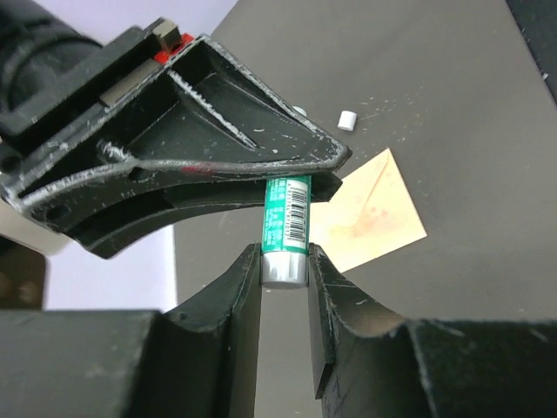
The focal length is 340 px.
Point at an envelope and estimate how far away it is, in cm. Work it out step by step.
Position in the image: (370, 219)
Edge pixels: (343, 179), (377, 257)
Apparent span = √((377 − 343)² + (257 − 179)²) = 85 px
Actual span ≈ 10.9 cm
Depth = focal length × actual span ÷ apparent span = 340 × 10.9 ÷ 85 = 43.6 cm
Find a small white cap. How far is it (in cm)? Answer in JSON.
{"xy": [346, 121], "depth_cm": 43.4}
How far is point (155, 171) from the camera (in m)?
0.13
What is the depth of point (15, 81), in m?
0.15
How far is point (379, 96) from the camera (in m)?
0.42
